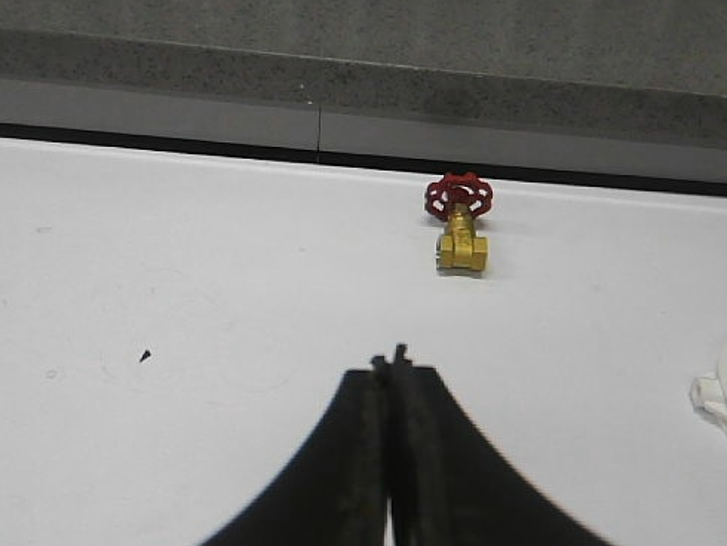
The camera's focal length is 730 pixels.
**What distance separates the spot at pixel column 158, row 88 from the camera? Roughly is fine. Tell me briefly.**
It's roughly 581 millimeters from the lens.

**What's the depth of the spot at pixel column 487, row 64 in this frame? Roughly is fine. Tell me briefly.**
Roughly 569 millimeters.

**From the camera, how far is the spot at pixel column 49, row 441? Roughly is fine. Tell me briefly.**
Estimated at 392 millimeters.

**Which is nearer to the camera, would you say: the spot at pixel column 447, row 244 or the spot at pixel column 540, row 25? Tell me briefly.**
I'd say the spot at pixel column 447, row 244.

**What depth would a depth sensor at the camera report for the spot at pixel column 126, row 55? Roughly is fine. Tell me briefly.**
Somewhere near 562 millimeters.

**Can you tell if the spot at pixel column 33, row 181 is more than 400 millimeters away from the camera? (yes/no)**
Yes.

**How far are the spot at pixel column 487, row 64 and the spot at pixel column 158, row 88 from each other? Roughly is fine. Tell me briefly.**
~262 millimeters

